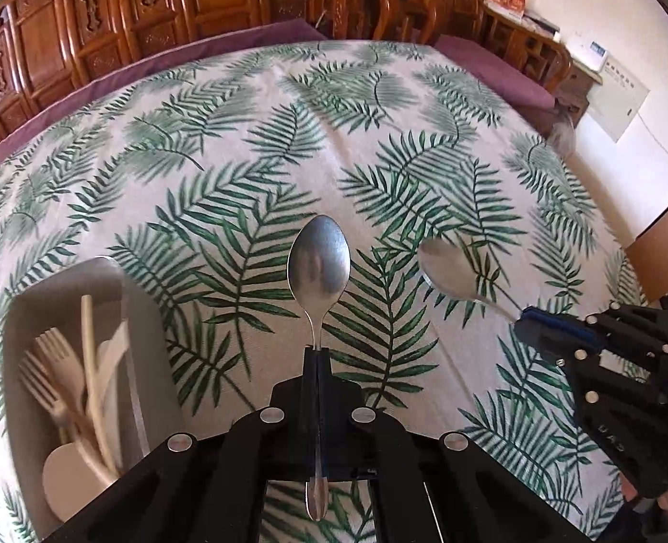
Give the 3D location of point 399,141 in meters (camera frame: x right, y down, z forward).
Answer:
(0.069, -0.134, 0.279)

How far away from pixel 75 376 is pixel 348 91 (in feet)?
1.307

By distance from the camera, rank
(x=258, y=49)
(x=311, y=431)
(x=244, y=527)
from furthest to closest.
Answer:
(x=258, y=49), (x=311, y=431), (x=244, y=527)

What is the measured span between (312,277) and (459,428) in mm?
134

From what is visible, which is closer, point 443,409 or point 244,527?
point 244,527

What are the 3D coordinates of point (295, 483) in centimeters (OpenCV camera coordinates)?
(-2.0, 12.0, 13.5)

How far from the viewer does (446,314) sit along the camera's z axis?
19.3cm

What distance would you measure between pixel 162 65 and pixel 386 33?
2.070 ft

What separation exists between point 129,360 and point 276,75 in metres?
0.387

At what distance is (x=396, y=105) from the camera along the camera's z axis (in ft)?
1.038

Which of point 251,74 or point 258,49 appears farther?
point 258,49

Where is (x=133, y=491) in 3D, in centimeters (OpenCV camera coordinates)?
(-4.7, 5.2, 4.2)

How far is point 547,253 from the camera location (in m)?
0.231

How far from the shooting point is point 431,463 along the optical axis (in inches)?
2.65

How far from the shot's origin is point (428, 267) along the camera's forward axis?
0.199 meters

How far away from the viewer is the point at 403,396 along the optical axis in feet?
0.541

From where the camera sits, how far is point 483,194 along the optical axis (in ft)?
0.839

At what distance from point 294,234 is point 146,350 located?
12.8cm

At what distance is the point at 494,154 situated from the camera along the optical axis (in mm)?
293

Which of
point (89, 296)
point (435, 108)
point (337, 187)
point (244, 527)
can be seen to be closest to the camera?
point (244, 527)

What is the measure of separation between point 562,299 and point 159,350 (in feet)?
1.053

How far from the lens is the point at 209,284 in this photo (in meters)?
0.188

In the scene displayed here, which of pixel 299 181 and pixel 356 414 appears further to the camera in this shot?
pixel 299 181
